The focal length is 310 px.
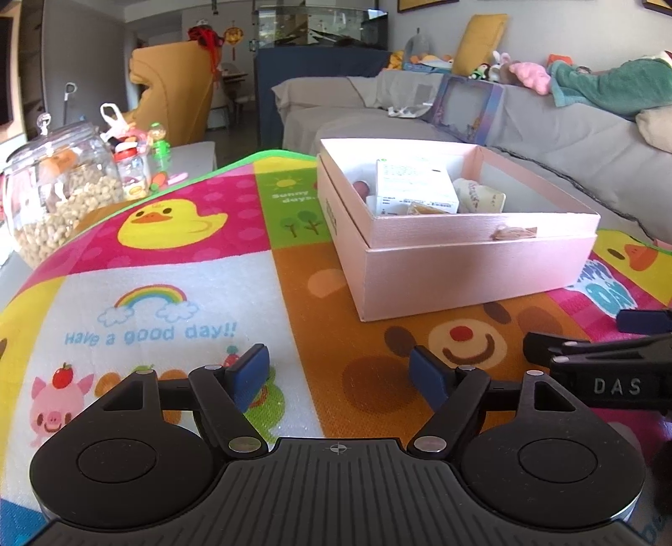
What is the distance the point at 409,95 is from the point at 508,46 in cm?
66.1

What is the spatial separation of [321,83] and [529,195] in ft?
6.260

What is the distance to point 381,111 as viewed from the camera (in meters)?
1.536

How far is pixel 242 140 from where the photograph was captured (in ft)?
9.122

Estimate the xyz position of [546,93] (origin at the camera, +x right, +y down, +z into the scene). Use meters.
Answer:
(0.699, -0.610, 0.739)

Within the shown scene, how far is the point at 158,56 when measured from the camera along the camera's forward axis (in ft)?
4.017

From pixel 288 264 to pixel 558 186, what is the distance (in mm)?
790

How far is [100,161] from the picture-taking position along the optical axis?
1.476ft

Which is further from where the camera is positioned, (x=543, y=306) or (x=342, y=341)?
(x=543, y=306)

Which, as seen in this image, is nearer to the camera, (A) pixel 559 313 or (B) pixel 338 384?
(B) pixel 338 384

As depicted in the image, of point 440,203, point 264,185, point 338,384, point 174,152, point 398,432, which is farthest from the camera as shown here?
point 174,152

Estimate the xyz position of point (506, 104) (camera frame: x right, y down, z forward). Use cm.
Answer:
(64.3, -64.8, 93.1)

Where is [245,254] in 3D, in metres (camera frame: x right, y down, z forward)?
(-0.073, -0.017, 0.247)

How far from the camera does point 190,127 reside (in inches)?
69.48

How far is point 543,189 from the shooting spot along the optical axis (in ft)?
0.787

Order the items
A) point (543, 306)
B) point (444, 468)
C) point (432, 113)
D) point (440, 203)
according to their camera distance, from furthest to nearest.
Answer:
point (432, 113) → point (440, 203) → point (543, 306) → point (444, 468)

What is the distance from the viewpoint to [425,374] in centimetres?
11.9

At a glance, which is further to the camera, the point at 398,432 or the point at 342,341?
the point at 342,341

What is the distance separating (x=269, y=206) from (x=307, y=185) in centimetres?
7.0

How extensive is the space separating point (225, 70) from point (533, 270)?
4443 mm

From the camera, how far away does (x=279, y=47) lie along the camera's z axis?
5.494ft

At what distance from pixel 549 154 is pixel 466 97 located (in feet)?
1.526

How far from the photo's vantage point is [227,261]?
23.9 centimetres
